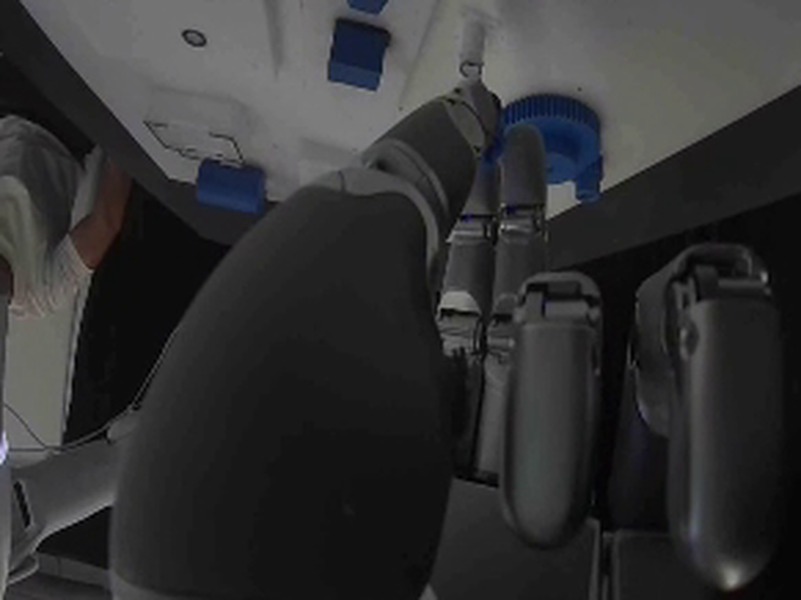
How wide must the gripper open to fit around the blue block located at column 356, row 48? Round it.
It measures about 2 cm.

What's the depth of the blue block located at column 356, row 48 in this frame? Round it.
That's 13 cm.

